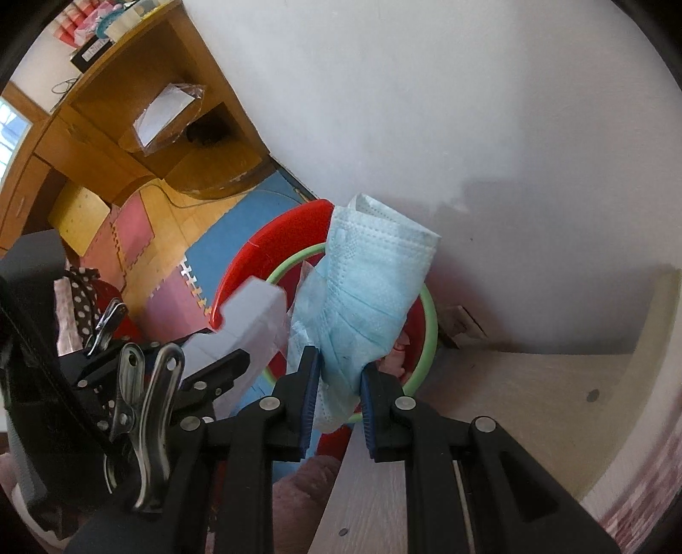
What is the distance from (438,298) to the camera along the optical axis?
0.519 metres

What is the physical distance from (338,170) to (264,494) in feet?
1.620

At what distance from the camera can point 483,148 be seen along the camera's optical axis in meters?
0.158

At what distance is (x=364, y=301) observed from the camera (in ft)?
0.325

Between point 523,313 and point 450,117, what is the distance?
0.787 feet

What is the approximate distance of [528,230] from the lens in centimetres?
17.7

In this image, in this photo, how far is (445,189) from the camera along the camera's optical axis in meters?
0.244

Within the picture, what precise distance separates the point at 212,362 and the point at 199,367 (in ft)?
0.035

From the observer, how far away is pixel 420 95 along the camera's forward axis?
16.5 cm

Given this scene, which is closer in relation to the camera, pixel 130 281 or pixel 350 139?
pixel 350 139

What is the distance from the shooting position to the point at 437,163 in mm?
223

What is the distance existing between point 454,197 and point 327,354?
0.709 feet

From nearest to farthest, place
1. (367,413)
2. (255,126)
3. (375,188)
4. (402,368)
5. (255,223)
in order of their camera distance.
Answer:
(367,413), (375,188), (402,368), (255,126), (255,223)

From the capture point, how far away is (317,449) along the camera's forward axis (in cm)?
73.6

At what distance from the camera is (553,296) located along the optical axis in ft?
0.643

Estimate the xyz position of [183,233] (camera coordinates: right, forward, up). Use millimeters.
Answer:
(-703, 1000, 234)

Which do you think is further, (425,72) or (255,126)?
(255,126)

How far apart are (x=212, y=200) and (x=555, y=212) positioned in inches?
46.02

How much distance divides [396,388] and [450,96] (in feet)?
0.628

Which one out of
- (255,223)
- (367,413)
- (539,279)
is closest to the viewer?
(367,413)

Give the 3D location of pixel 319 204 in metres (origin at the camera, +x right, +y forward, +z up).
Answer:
(-0.035, 0.392, 0.126)

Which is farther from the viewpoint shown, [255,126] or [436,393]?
[255,126]

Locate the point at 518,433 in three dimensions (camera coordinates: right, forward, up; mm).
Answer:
(152, 162, -128)
